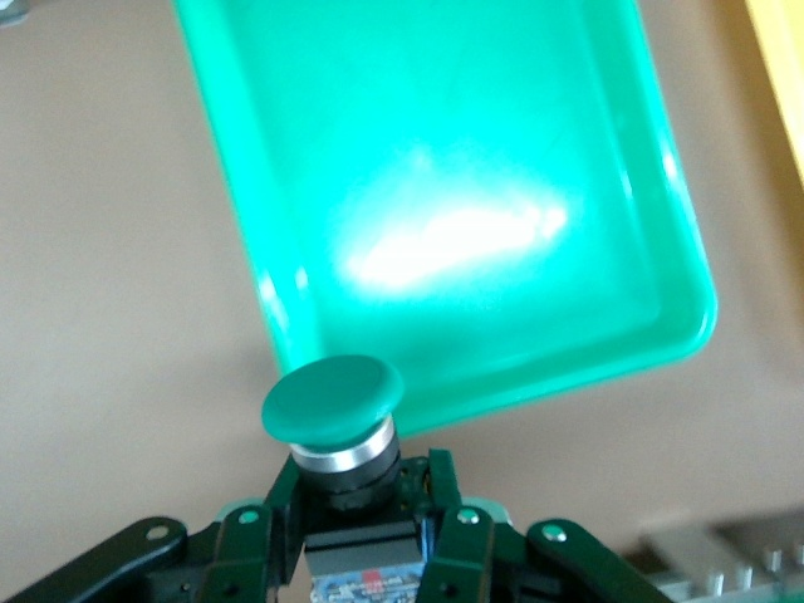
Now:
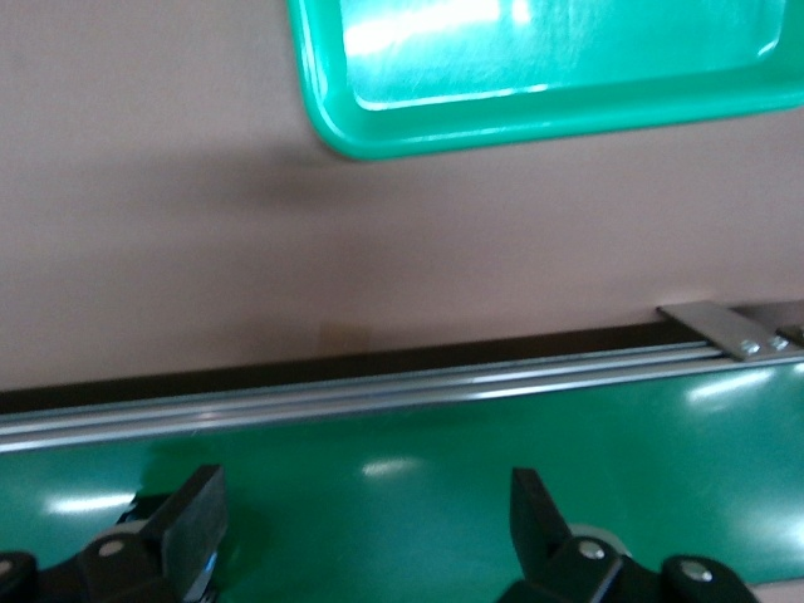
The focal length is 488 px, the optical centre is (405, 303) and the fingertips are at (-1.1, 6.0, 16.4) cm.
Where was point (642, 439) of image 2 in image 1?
out of view
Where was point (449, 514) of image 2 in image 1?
out of view
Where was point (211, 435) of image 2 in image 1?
out of view
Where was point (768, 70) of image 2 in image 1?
[657, 332]
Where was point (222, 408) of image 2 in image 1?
out of view
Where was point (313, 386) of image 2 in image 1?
out of view
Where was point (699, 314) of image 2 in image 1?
[675, 540]
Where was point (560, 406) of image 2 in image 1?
out of view
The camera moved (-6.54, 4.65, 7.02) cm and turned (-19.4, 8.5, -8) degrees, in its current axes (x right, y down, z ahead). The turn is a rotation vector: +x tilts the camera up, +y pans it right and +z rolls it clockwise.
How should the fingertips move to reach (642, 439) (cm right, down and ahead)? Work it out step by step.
Match in image 1: out of view, so can't triangulate
Depth by eye ≈ 23.9 cm
Right of the camera ≈ 11.8 cm
Down from the camera ≈ 6.7 cm
From the fingertips = (right, down, depth) - fingertips = (11.8, 6.7, 23.9) - (-1.1, 6.0, 16.4) = (12.9, 0.7, 7.5) cm
Between the fingers? no
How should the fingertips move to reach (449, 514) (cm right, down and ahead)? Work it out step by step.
Match in image 1: out of view, so can't triangulate
Depth by eye ≈ 24.7 cm
Right of the camera = (x - centre x) * depth / focal length = (449 - 405) * 24.7 / 488 = 2.2 cm
Down from the camera = (y - centre y) * depth / focal length = (514 - 303) * 24.7 / 488 = 10.7 cm
From the fingertips = (right, down, depth) - fingertips = (2.2, 10.7, 24.7) - (-1.1, 6.0, 16.4) = (3.3, 4.7, 8.3) cm
Between the fingers? no
